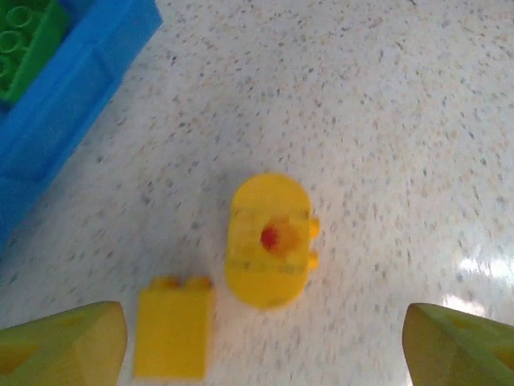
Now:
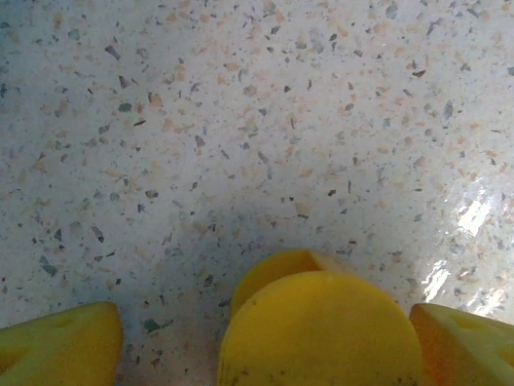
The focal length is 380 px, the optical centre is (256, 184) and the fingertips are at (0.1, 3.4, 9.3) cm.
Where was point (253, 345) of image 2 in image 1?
[243, 200]
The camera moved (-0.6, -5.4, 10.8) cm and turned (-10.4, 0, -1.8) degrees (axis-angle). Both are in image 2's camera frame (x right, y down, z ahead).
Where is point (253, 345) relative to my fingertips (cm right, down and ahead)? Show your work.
Same point in image 1: (243, 200)
Lens distortion: small
Without the rotation = (243, 200) rotated by (10.4, 0, 1.8) degrees = (243, 130)
Parallax in y = 130 − 345 = -215 px
Pixels from centre = 130 − 184 = -54 px
Depth = (focal length × move down − pixels from centre × move ahead) ÷ parallax = (380 × (-5.4) − (-54) × 10.8) ÷ (-215) = (-2052 − (-583.2)) ÷ (-215) = -1468.8 ÷ (-215) = 6.8 cm
Right of the camera = (x − centre x) × depth ÷ focal length = (253 − 256) × 6.8 ÷ 380 = -0.1 cm
Down from the camera = (y − centre y) × depth ÷ focal length = (345 − 184) × 6.8 ÷ 380 = 2.9 cm
From the fingertips = (right, down, depth) − fingertips = (-0.1, 2.9, 6.8) − (0.1, 3.4, 9.3) = (-0.2, -0.5, -2.5) cm
Between the fingers? maybe
